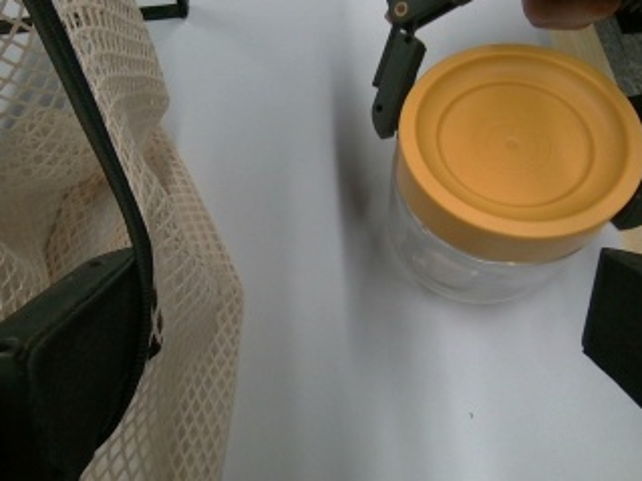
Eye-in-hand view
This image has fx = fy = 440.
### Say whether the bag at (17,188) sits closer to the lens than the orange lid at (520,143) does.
No

